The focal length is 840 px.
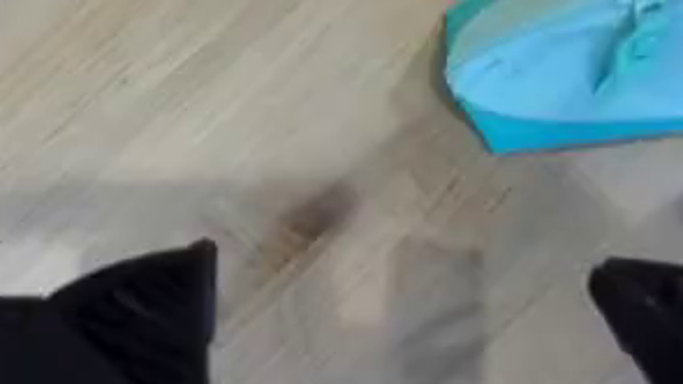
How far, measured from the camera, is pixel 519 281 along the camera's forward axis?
421 mm

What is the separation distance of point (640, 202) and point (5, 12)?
321 mm

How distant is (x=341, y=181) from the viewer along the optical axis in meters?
0.41

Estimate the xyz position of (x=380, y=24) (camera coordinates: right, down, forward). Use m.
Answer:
(0.018, -0.082, 0.422)

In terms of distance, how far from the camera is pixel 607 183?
0.44m

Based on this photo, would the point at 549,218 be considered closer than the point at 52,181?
No

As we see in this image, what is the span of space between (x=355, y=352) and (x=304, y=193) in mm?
79

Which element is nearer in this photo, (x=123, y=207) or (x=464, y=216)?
(x=123, y=207)

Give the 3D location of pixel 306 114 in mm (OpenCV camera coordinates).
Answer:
(-17, -38, 410)

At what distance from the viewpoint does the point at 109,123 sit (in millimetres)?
391

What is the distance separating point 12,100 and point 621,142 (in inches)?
11.64

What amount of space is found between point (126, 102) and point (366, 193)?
123 millimetres

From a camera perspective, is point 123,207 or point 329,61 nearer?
point 123,207

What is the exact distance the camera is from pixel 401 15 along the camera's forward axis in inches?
16.73

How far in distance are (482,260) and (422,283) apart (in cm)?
3.2

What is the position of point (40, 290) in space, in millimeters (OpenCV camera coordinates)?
(-140, 46, 376)

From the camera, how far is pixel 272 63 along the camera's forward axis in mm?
410

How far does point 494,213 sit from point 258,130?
0.12 metres

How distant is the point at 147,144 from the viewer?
15.48 inches

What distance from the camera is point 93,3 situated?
39.6 cm

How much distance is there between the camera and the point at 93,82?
39.2 centimetres

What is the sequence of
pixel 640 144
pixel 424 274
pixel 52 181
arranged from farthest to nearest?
pixel 640 144
pixel 424 274
pixel 52 181

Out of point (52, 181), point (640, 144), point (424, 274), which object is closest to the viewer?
point (52, 181)
